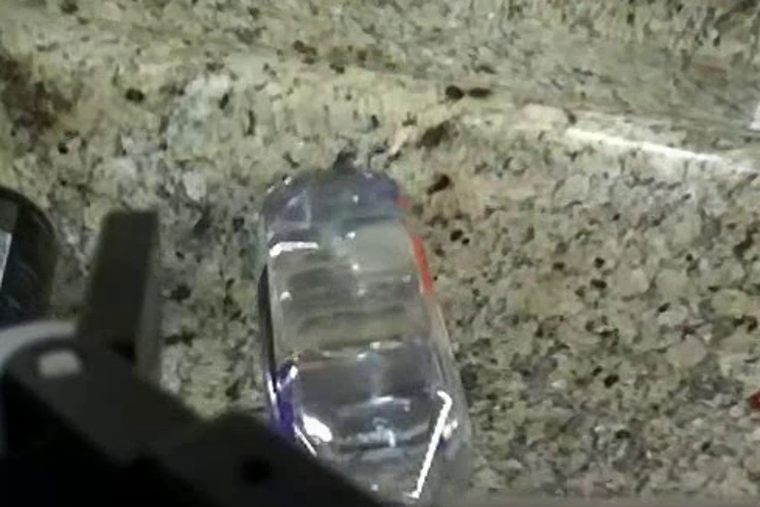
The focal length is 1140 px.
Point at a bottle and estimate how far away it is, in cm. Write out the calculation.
Pixel: (362, 389)
Endpoints: (261, 366), (442, 316)
Size in pixels = √((442 − 261)² + (366 − 316)²) = 188 px
Physical size ≈ 6.3 cm
Depth = focal length × physical size / size in pixels = 1140 × 6.3 / 188 = 38.2 cm
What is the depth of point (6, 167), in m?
0.454
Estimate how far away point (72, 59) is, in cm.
43.3
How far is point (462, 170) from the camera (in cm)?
46.8
